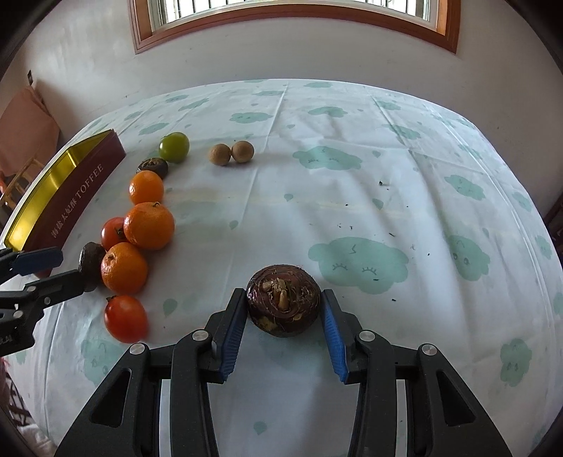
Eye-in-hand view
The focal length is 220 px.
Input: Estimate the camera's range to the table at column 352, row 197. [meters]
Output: ~0.173 m
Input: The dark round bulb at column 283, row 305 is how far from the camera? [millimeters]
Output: ~98 mm
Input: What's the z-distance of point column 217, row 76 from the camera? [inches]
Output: ~29.5 in
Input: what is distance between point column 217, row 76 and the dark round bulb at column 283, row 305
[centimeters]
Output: ~105.3 cm
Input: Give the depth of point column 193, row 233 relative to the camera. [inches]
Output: ~6.1 in
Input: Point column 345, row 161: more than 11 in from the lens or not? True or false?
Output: False
